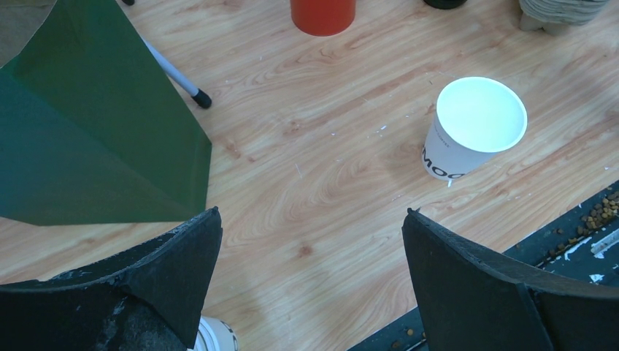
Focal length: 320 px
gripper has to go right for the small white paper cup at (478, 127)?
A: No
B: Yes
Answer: B
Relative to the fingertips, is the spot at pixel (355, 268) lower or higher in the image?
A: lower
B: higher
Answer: A
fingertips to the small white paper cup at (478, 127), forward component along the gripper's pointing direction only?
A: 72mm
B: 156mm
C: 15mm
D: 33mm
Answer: B
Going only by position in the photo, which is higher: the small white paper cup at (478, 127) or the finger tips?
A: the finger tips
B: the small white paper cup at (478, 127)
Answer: B
